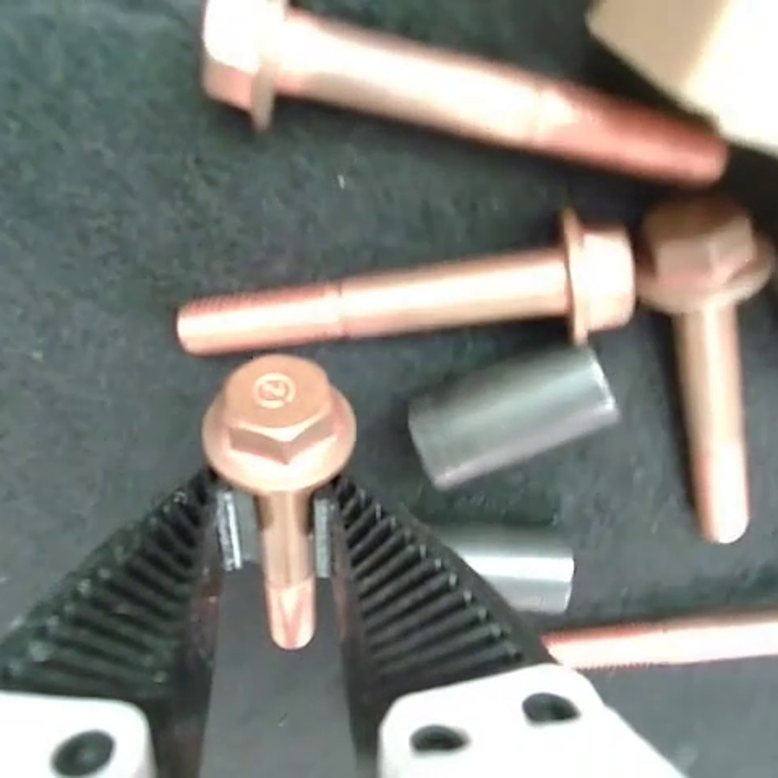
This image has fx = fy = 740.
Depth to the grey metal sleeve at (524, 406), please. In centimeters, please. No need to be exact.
Roughly 12 centimeters

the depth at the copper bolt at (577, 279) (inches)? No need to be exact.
Roughly 4 inches

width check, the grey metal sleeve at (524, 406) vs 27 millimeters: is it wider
No

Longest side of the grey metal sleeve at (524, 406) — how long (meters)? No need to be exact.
Roughly 0.03 meters

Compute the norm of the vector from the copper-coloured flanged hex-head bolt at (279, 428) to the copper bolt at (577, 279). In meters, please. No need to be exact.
Roughly 0.05 meters

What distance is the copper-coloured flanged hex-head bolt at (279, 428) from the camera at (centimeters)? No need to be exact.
Roughly 11 centimeters

